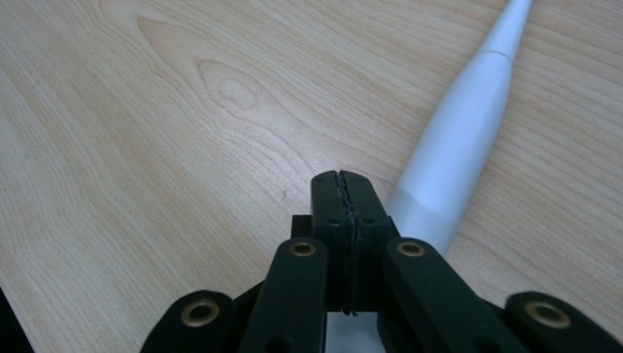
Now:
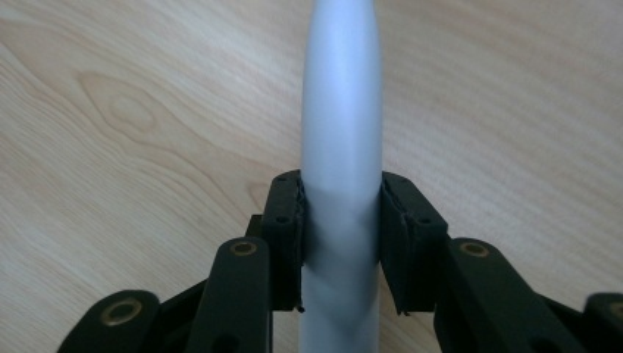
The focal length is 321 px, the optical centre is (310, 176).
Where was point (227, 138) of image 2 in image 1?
[323, 123]
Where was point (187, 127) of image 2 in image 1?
[286, 109]
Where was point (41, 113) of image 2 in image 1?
[156, 87]
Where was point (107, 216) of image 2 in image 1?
[188, 180]
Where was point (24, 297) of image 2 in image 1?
[79, 248]
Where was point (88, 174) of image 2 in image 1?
[181, 139]
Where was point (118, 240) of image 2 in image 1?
[192, 204]
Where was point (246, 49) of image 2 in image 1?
[353, 54]
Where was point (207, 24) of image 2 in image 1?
[321, 34]
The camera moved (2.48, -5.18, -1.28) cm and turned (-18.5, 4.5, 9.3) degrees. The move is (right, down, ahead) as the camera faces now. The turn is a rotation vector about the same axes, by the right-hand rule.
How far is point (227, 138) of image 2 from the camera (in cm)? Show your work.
In image 1: (323, 123)
Lens distortion: small
Corrected for the turn = (323, 123) rotated by (18.5, -4.5, -9.3) degrees = (279, 7)
Shift in y = 7 - 138 = -131 px
Pixels from centre = 7 - 176 = -169 px
Depth = (focal length · move down - pixels from centre · move ahead) / shift = (321 · (-5.18) - (-169) · (-1.28)) / (-131) = (-1662.78 - 216.32) / (-131) = -1879.1 / (-131) = 14.3 cm
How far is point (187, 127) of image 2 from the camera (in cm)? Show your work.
In image 1: (286, 109)
Lens distortion: small
Corrected for the turn = (286, 109) rotated by (18.5, -4.5, -9.3) degrees = (234, -5)
Shift in y = -5 - 127 = -132 px
Pixels from centre = -5 - 176 = -181 px
Depth = (focal length · move down - pixels from centre · move ahead) / shift = (321 · (-5.18) - (-181) · (-1.28)) / (-132) = (-1662.78 - 231.68) / (-132) = -1894.46 / (-132) = 14.4 cm
